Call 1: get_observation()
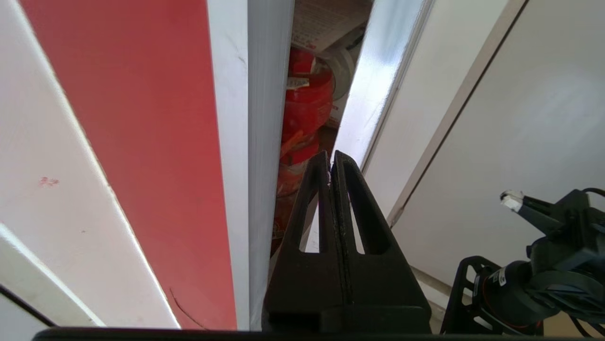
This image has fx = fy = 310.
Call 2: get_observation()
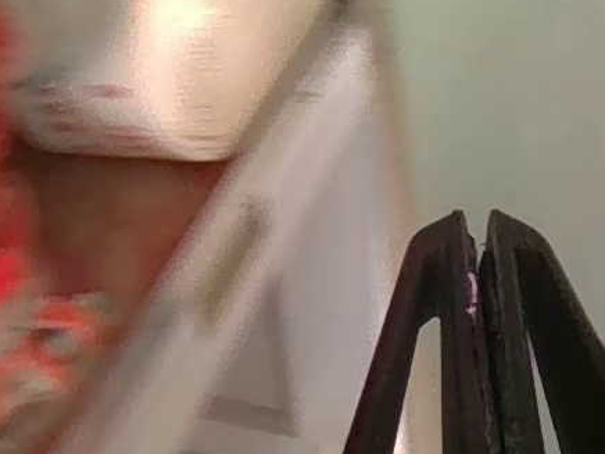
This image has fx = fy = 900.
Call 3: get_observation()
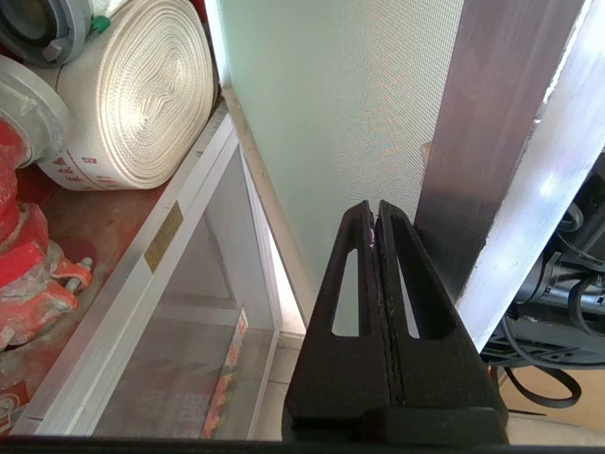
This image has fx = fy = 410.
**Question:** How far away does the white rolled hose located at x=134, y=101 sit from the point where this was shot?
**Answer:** 494 mm

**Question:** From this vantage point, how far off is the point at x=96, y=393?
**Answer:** 416 mm

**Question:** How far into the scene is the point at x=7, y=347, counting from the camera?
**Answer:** 406 mm

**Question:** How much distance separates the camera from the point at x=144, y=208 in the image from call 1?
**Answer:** 315 mm

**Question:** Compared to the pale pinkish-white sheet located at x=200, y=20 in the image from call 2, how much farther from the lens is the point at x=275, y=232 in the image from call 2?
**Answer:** 93 mm

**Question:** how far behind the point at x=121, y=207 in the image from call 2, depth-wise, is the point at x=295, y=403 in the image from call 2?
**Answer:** 179 mm

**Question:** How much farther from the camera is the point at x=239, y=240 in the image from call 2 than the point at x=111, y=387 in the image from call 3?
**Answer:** 128 mm

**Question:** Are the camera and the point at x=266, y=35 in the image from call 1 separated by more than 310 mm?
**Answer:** no

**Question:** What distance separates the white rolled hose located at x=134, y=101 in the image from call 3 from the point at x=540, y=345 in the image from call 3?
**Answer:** 490 mm

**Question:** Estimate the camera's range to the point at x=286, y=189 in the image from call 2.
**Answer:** 624 mm

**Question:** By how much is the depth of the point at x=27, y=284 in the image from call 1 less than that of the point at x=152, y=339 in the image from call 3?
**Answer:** 191 mm

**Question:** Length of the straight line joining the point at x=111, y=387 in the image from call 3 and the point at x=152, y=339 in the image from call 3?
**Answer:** 82 mm

